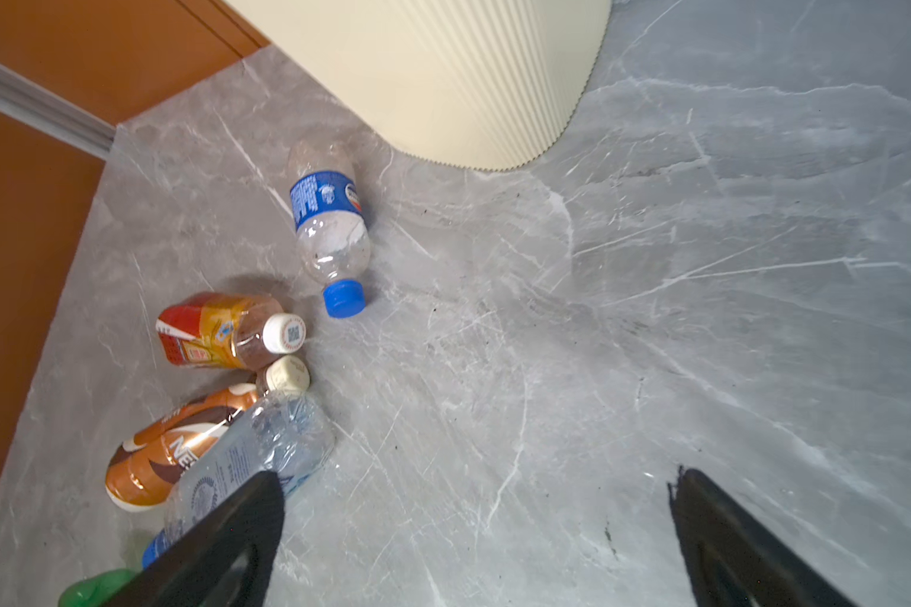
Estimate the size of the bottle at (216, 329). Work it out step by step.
Physical size ≈ 13.0 cm
Opposite edges: (155, 326), (304, 335)
Size in the image = √((304 - 155)² + (335 - 326)²) = 149 px
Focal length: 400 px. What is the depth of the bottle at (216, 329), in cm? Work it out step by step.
Distance = focal length · physical size / size in the image = 400 · 13.0 / 149 = 34.9 cm
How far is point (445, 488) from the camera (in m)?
0.268
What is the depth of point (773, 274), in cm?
22.9
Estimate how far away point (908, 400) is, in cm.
19.1
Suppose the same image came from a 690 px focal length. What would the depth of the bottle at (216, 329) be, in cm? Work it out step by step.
Distance = focal length · physical size / size in the image = 690 · 13.0 / 149 = 60.2 cm
